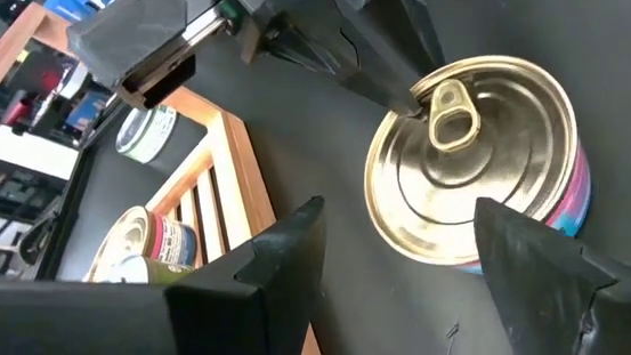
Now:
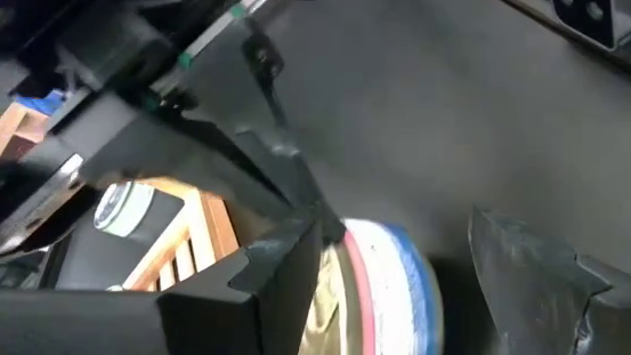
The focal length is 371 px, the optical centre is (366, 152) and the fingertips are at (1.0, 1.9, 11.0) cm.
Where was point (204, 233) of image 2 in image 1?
[227, 159]
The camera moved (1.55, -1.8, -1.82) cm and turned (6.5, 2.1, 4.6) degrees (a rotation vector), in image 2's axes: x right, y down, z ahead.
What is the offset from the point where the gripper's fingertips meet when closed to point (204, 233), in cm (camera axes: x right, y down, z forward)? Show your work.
In image 1: (227, 159)
Lens distortion: small
Corrected for the turn = (227, 159) rotated by (-6.5, -2.1, -4.6) degrees = (212, 214)
Shift in y = 214 − 233 = -19 px
Pixels from centre = 214 − 152 = 62 px
Depth = (focal length × move down − pixels from centre × move ahead) / shift = (371 × (-1.8) − 62 × (-1.82)) / (-19) = (-667.8 − (-112.84)) / (-19) = -554.96 / (-19) = 29.2 cm
Right of the camera = (x − centre x) × depth / focal length = (204 − 366) × 29.2 / 371 = -12.8 cm
Down from the camera = (y − centre y) × depth / focal length = (233 − 152) × 29.2 / 371 = 6.4 cm
From the fingertips = (right, down, depth) − fingertips = (-12.8, 6.4, 29.2) − (1.0, 1.9, 11.0) = (-13.8, 4.5, 18.2) cm
Between the fingers? no
